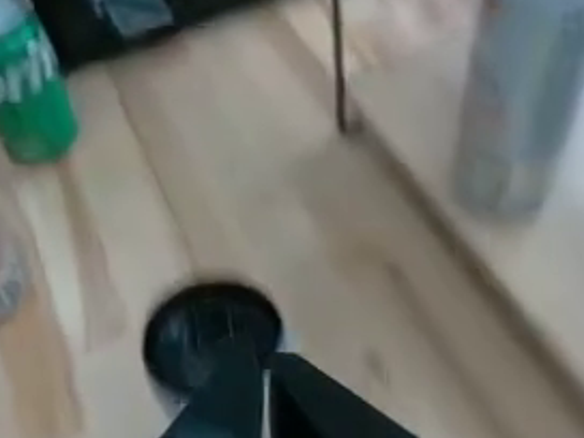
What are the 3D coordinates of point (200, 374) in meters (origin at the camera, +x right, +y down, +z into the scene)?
(-0.033, 0.057, 0.249)

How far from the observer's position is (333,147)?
0.536 m

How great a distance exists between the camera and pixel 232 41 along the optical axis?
63.0cm

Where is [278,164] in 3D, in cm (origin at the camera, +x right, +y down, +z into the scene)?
(-1.2, -4.0, 53.0)

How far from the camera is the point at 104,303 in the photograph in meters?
0.458

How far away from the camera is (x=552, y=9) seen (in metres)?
0.313

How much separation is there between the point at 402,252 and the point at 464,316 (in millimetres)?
60

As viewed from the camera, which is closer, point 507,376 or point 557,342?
point 557,342

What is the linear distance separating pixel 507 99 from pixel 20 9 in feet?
1.070

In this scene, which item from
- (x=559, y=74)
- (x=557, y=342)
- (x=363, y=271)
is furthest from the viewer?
(x=363, y=271)

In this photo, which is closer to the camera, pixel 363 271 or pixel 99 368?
pixel 99 368

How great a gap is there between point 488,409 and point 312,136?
0.244 metres

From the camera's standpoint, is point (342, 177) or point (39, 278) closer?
point (39, 278)

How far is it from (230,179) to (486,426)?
9.78 inches

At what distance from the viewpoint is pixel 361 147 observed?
1.751 feet

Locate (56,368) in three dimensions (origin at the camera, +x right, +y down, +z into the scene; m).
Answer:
(-0.151, 0.095, 0.428)

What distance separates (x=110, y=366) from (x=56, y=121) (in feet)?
0.675

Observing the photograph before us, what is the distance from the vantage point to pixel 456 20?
2.022 ft

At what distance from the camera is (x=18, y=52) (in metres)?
0.470

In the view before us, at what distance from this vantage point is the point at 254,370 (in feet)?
0.311

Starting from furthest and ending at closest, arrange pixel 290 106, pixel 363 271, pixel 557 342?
pixel 290 106, pixel 363 271, pixel 557 342

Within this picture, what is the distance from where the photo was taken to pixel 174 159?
540 mm

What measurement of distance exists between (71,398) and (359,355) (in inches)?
7.02
